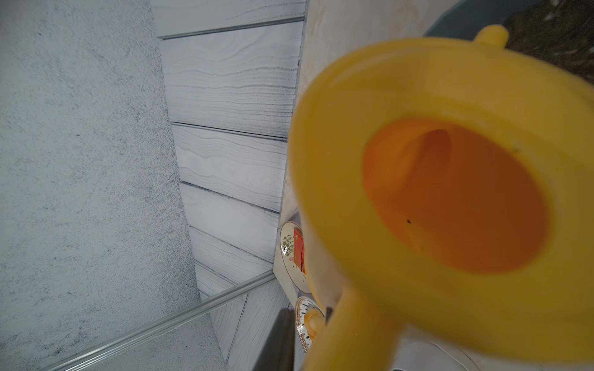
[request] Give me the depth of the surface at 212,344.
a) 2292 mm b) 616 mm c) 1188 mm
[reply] b
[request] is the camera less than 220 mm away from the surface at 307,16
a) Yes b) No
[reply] b
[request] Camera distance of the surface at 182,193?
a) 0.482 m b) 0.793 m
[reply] a
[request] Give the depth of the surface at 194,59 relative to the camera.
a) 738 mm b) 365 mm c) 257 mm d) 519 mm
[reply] b
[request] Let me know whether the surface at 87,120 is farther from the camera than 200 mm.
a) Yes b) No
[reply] a
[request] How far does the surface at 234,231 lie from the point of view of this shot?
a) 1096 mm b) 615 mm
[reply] b
